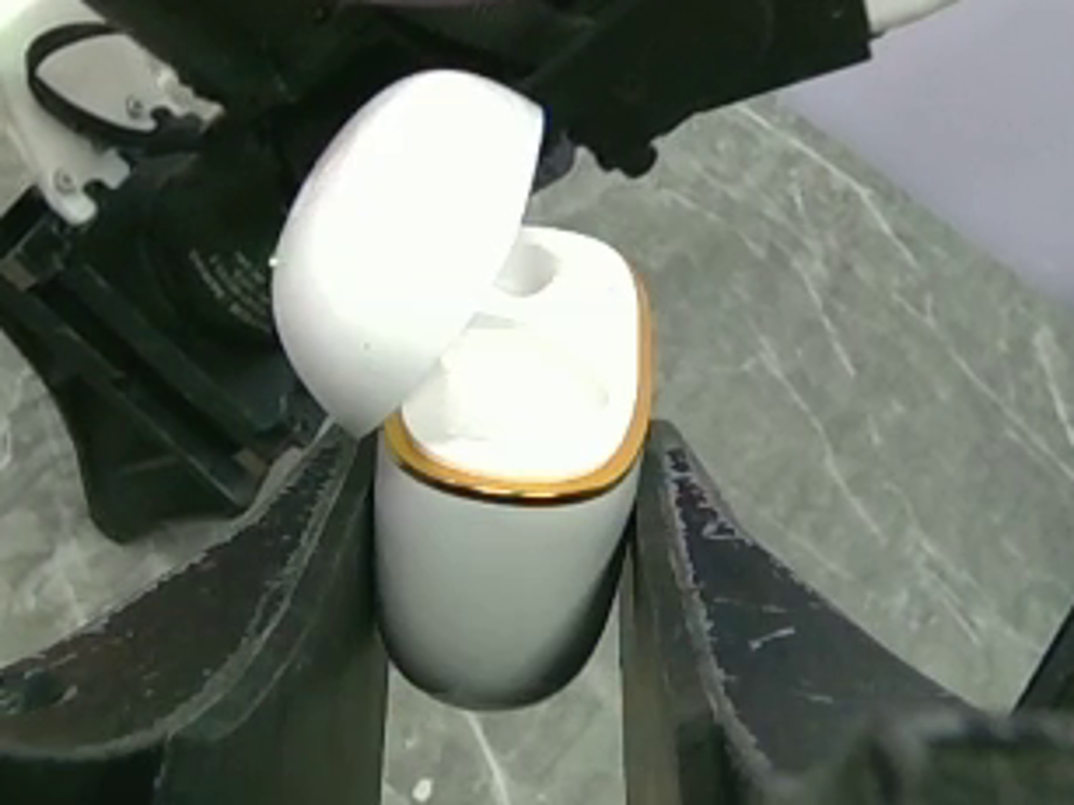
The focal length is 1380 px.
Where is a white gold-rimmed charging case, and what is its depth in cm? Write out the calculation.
Pixel: (453, 327)
Edges: (350, 432), (647, 328)
Apparent size = √((647 − 350)² + (432 − 328)²) = 315 px
Physical size ≈ 2.9 cm
Distance = focal length × physical size ÷ apparent size = 1380 × 2.9 ÷ 315 = 12.7 cm
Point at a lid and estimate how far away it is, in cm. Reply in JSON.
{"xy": [407, 218], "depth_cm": 11.9}
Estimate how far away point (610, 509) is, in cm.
11.5
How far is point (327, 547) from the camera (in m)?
0.103
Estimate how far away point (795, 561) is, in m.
0.546
